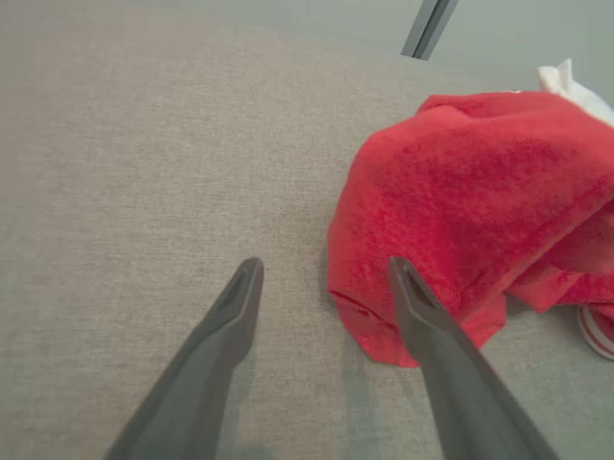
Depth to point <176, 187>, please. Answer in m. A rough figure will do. 0.17
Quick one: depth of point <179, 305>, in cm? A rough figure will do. 14
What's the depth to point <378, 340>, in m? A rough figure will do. 0.14
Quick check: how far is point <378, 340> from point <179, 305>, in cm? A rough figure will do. 9
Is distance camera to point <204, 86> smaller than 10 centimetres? no
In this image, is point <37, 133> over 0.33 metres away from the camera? no
